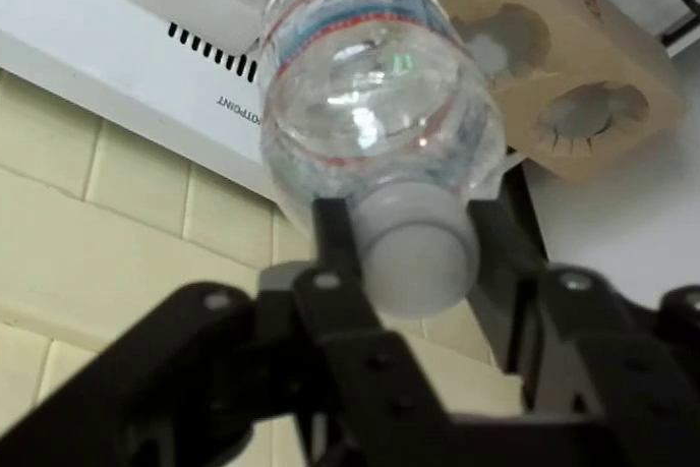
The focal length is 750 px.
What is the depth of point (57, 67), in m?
0.53
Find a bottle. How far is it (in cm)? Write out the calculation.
Pixel: (382, 119)
Endpoints: (273, 181), (468, 53)
Span in pixels = sqrt((468 - 273)**2 + (181 - 53)**2) = 233 px
Physical span ~ 5.7 cm
Depth = focal length * physical span / span in pixels = 750 * 5.7 / 233 = 18.3 cm
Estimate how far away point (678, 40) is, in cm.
62.3
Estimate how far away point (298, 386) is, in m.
0.12
